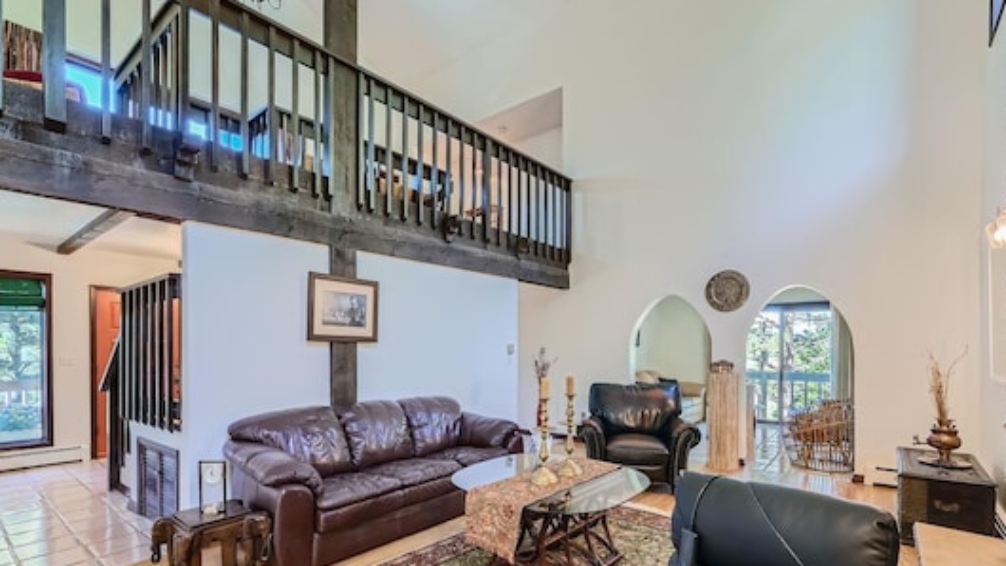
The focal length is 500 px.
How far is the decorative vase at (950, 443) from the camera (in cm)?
337.6
